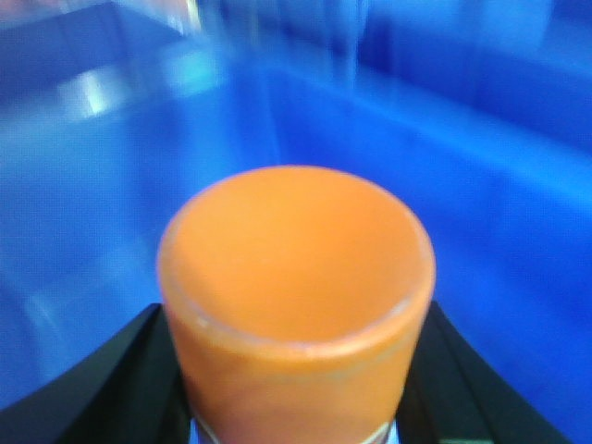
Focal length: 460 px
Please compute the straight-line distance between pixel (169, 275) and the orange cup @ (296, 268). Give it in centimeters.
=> Somewhere around 2 centimeters.
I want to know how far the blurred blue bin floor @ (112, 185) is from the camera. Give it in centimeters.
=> I'd estimate 40 centimeters.
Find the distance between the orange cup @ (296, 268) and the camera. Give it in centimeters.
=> 8 centimeters.
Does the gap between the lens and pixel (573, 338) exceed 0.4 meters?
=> No.
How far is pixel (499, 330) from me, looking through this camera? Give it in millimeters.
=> Close to 317 millimeters.
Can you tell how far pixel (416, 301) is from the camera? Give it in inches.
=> 3 inches from the camera.
